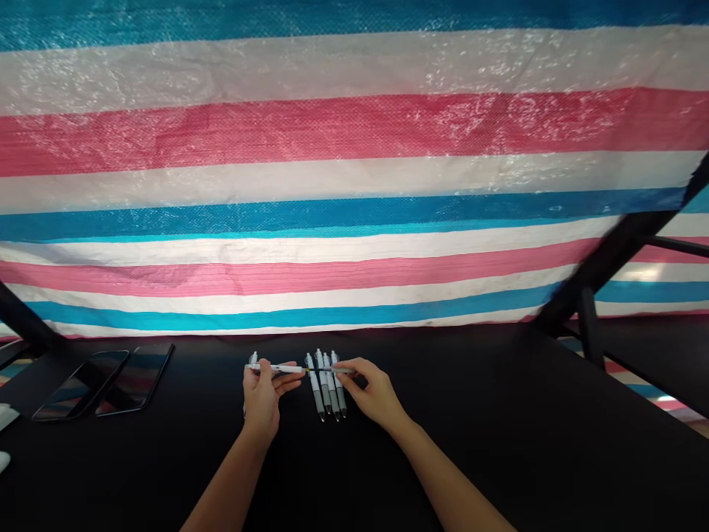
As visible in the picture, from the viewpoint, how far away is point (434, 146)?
0.293 metres

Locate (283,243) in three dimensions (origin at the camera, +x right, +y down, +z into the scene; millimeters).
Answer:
(-106, -44, 333)

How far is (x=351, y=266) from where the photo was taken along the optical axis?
15.07 inches

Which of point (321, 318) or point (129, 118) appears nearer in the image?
point (129, 118)

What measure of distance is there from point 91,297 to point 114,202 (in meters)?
0.265

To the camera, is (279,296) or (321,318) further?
(321,318)

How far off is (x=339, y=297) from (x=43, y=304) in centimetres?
60.7

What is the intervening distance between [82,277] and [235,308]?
259 mm

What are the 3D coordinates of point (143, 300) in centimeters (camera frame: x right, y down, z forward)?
(-36.5, 7.9, 33.9)

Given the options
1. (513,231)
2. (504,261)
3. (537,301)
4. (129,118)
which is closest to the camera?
(129,118)

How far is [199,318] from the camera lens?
1.293 feet

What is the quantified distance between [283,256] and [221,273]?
0.110 metres

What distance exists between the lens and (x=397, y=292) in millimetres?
444

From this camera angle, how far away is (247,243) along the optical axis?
32.7cm

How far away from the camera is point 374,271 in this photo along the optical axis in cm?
40.4

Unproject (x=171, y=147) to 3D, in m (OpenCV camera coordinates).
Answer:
(-0.204, -0.178, 0.226)

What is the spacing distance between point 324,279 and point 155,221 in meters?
0.268

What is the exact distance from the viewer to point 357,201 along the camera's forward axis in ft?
1.020

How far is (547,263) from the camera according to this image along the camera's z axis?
0.529m

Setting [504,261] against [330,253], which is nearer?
[330,253]

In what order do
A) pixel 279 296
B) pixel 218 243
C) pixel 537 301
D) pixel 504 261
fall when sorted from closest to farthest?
pixel 218 243
pixel 279 296
pixel 504 261
pixel 537 301

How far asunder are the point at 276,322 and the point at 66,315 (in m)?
0.453

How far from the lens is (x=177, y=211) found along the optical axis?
0.263 meters
